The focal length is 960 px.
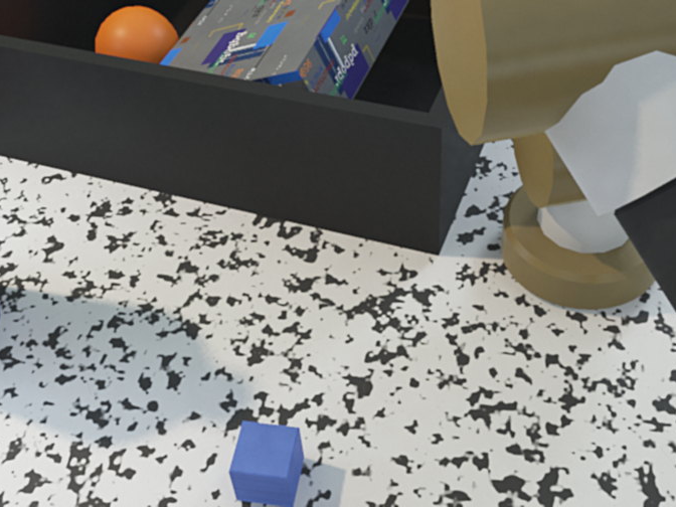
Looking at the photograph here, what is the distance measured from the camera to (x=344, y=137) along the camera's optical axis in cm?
64.7

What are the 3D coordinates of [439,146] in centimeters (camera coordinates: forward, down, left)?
(62.3, -6.9, -6.5)

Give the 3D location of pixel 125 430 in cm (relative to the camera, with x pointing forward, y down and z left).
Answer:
(61.3, 11.3, 13.7)

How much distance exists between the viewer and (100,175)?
0.776 meters

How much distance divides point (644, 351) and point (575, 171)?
1.001 ft

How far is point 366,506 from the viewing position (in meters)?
0.567

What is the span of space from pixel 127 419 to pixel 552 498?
270 mm

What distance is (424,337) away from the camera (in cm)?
64.9

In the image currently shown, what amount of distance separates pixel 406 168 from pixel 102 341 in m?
0.242

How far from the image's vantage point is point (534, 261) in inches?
25.42

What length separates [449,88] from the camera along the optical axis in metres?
0.393

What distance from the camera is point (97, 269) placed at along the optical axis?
71.1cm

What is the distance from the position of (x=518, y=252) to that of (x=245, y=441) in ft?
0.748

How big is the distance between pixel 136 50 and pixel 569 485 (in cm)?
48.9

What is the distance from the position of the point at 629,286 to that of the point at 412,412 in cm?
16.9

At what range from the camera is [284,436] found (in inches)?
22.14

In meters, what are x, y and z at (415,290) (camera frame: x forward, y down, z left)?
(0.678, 0.026, -0.055)

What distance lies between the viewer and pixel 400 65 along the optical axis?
852mm
